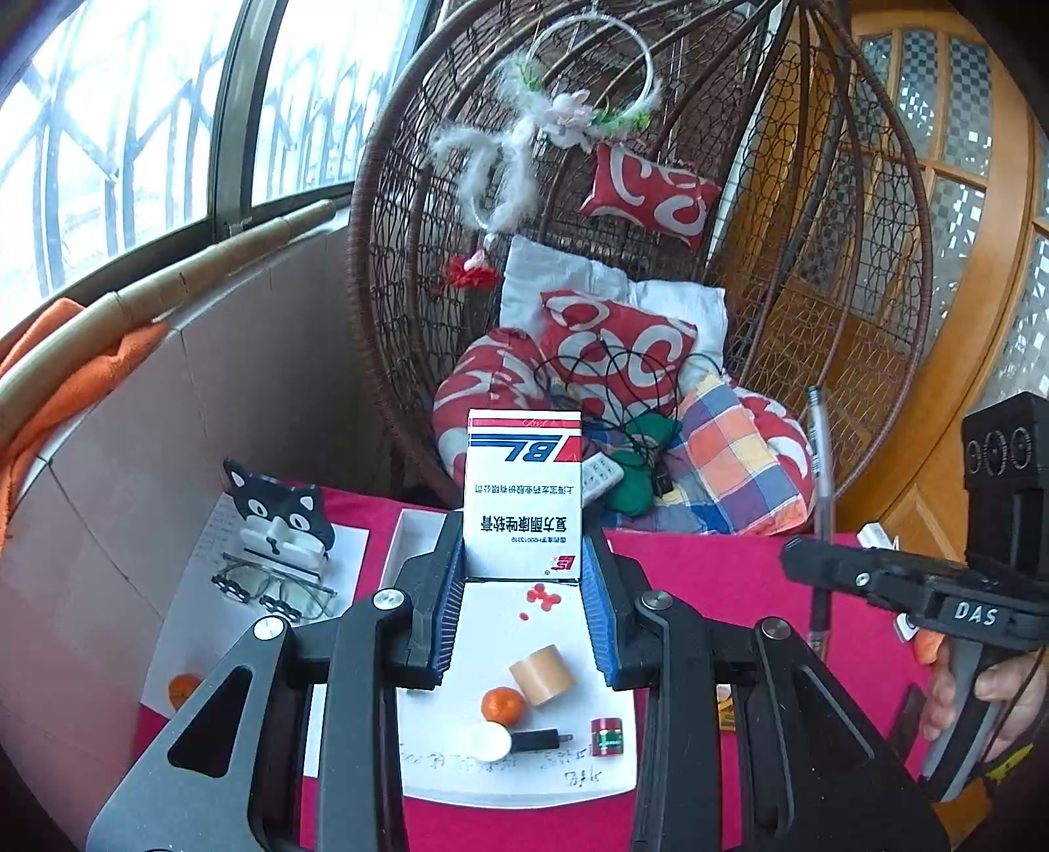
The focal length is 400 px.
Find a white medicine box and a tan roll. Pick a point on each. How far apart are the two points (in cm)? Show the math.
White medicine box: pixel (525, 485), depth ≈ 10.7 cm
Tan roll: pixel (543, 674), depth ≈ 31.9 cm
Offset across the image ≈ 21.0 cm
Depth offset = 31.9 - 10.7 = 21.2 cm
Total distance = sqrt(offset across the image^2 + depth offset^2) = sqrt(21.0^2 + 21.2^2) = 29.8 cm
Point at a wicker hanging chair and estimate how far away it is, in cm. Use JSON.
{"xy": [750, 164], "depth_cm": 76.8}
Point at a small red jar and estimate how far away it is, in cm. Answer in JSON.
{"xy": [608, 738], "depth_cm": 29.2}
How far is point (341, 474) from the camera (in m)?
0.807
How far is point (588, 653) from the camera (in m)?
0.387
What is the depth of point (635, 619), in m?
0.073
